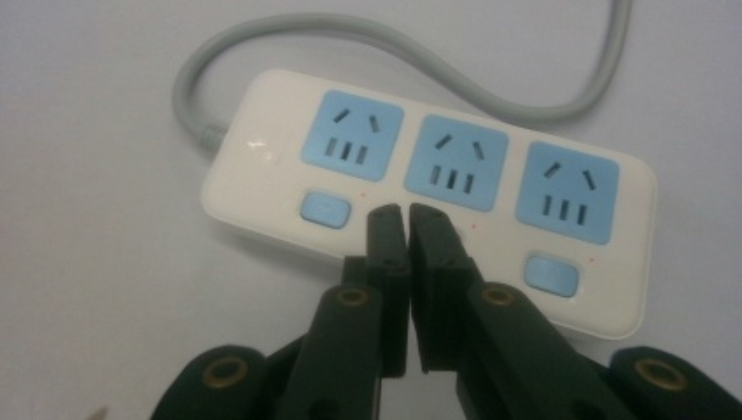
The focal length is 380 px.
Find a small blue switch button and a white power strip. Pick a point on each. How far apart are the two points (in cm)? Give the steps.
Small blue switch button: at (326, 209), depth ≈ 14.1 cm
White power strip: at (338, 149), depth ≈ 14.8 cm
Gap in the image plane ≈ 2.3 cm
Depth gap = 14.8 - 14.1 = 0.7 cm
Distance = √(gap in the image plane² + depth gap²) = √(2.3² + 0.7²) = 2.4 cm
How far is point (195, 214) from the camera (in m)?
0.174
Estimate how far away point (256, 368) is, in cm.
5.6
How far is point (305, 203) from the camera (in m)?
0.142
